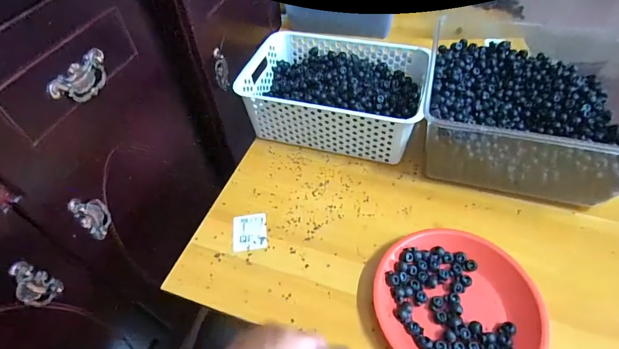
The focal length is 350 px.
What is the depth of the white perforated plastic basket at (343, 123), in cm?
64.7
